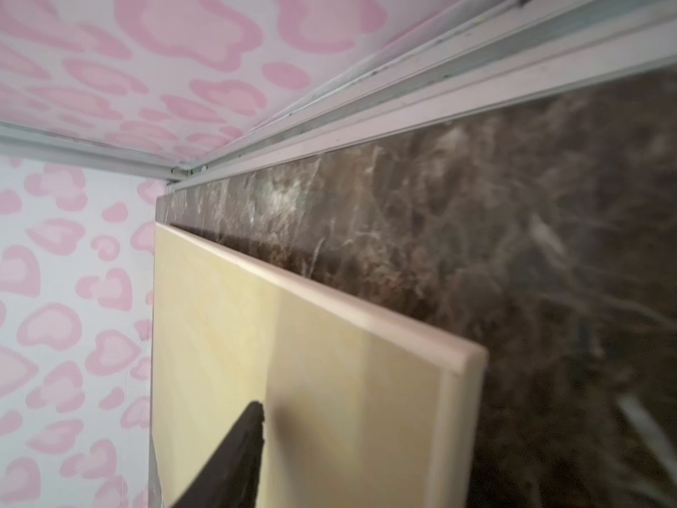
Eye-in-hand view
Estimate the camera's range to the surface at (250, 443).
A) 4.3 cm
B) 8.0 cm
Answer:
B) 8.0 cm
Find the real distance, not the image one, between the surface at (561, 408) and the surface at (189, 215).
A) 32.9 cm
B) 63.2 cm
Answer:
A) 32.9 cm
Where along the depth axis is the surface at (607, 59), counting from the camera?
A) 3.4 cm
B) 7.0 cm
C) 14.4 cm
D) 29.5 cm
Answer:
B) 7.0 cm
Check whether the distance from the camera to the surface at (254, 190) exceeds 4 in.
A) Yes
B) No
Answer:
A) Yes
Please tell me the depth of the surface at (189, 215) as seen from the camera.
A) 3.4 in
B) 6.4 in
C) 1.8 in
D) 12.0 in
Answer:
D) 12.0 in
